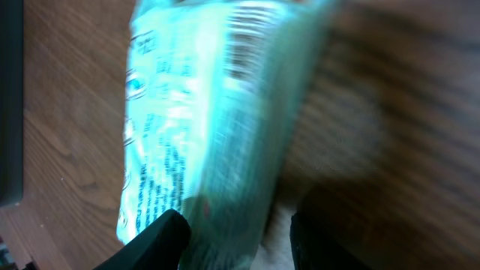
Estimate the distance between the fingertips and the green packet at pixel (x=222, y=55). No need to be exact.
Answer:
7 cm
